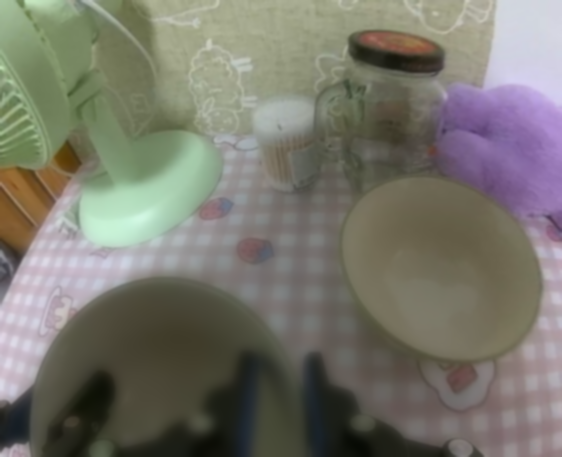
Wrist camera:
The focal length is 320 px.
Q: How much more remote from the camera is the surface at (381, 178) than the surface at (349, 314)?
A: The surface at (381, 178) sits 0.042 metres further back.
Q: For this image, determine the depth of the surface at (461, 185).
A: It's about 0.192 metres away.
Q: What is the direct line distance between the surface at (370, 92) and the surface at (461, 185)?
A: Straight line: 0.090 metres.
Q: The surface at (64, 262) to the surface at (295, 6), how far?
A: 0.342 metres or so.
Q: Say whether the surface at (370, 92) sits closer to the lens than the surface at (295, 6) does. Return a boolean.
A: true
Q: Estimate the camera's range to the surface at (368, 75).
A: Depth: 0.202 metres.
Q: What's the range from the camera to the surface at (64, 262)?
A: 0.280 metres or so.
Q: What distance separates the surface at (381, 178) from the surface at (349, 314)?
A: My estimate is 0.116 metres.
